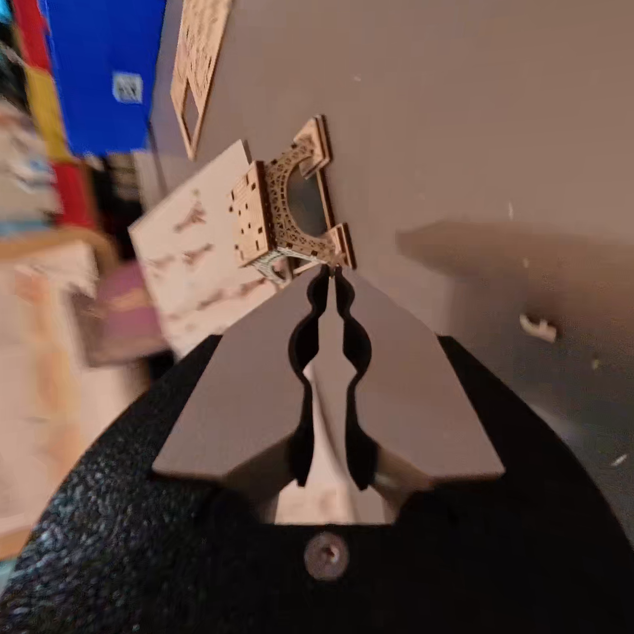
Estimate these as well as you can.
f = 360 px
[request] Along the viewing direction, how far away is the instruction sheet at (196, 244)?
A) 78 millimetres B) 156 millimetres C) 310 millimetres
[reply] C
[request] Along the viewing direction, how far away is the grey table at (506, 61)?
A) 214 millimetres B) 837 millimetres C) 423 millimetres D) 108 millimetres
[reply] D
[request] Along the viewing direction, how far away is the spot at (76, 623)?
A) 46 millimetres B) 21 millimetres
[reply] A
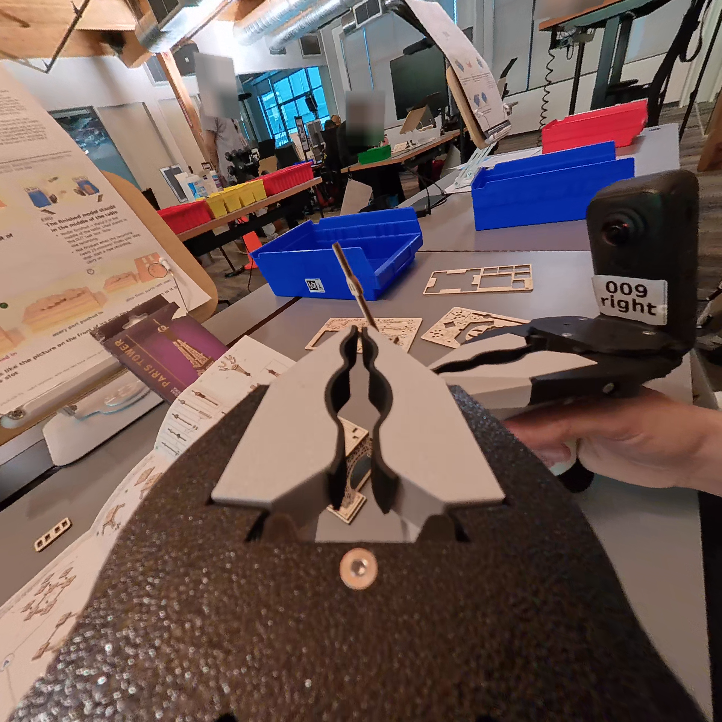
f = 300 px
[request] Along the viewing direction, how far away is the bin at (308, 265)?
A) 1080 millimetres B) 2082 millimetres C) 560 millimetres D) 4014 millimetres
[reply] C
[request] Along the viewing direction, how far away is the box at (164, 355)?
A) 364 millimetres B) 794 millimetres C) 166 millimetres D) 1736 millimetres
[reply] A
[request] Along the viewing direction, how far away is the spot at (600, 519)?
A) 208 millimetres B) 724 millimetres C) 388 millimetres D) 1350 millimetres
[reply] A
